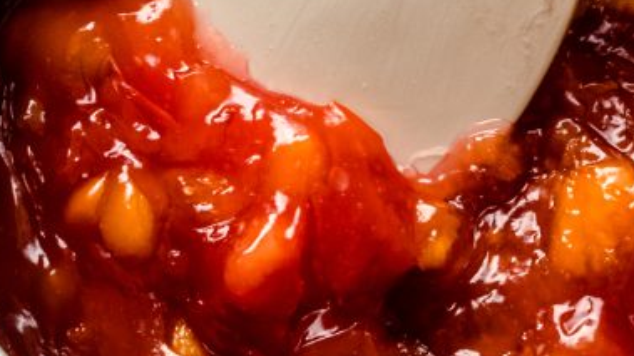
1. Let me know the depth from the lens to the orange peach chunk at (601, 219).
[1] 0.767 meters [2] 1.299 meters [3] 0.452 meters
3
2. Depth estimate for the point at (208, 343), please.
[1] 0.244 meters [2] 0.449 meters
2
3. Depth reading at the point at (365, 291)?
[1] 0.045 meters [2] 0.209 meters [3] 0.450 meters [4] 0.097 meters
3
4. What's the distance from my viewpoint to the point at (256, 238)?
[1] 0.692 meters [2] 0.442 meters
2
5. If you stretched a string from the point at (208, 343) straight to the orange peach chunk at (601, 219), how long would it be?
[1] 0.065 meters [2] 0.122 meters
1
